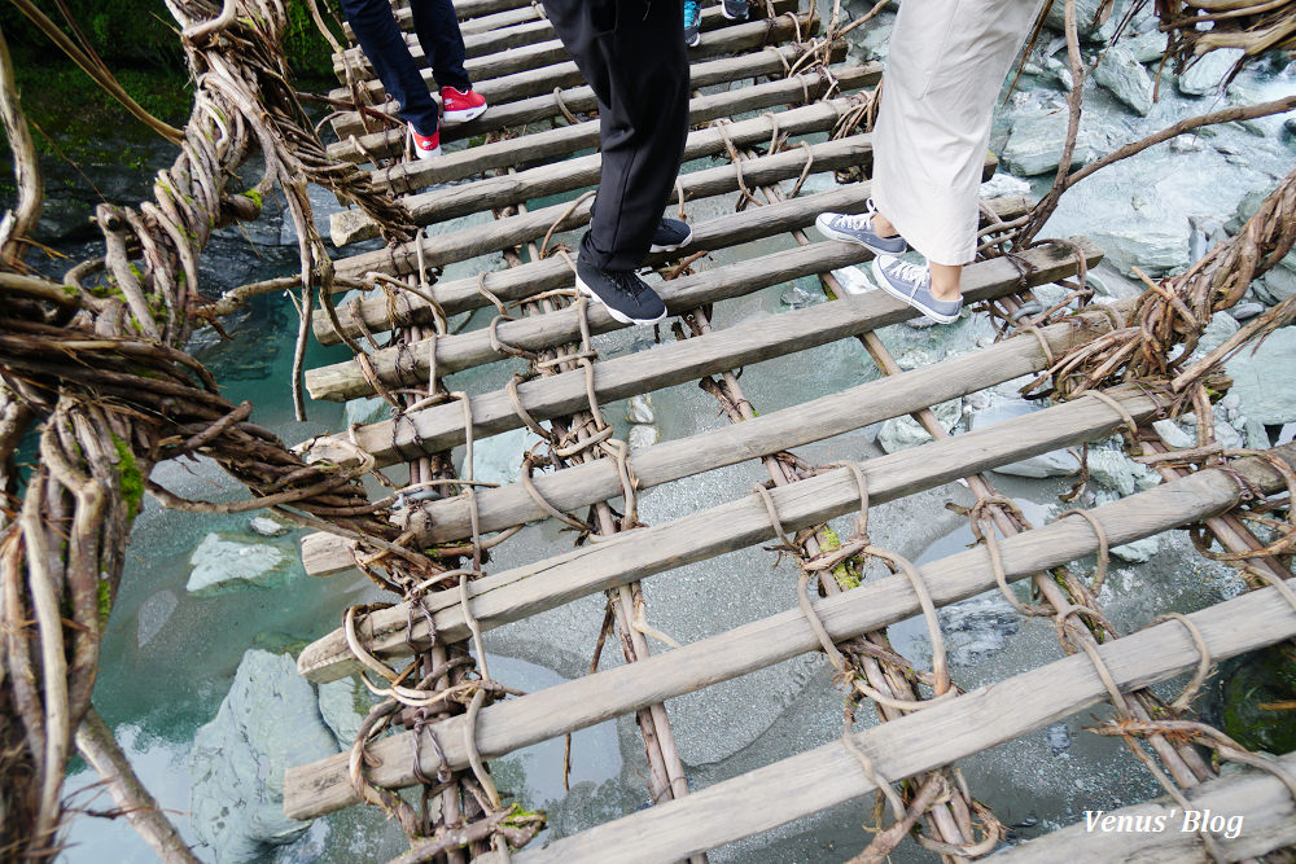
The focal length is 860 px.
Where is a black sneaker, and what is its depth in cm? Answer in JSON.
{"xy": [620, 293], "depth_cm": 182.0}
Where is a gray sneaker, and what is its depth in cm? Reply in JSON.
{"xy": [914, 288], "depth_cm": 185.9}
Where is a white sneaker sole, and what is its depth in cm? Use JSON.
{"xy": [909, 299], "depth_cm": 185.9}
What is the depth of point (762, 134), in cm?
236.7
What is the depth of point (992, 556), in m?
1.48
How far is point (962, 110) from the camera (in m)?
1.66
